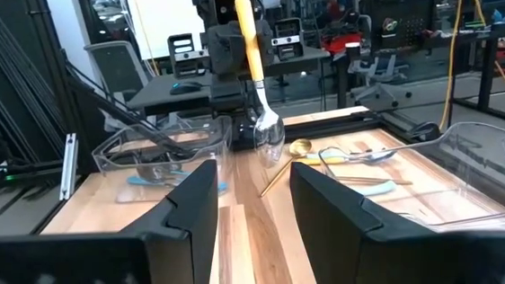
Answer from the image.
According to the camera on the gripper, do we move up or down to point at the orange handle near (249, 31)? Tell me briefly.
Should be up.
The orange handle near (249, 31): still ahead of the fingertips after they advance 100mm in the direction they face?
yes
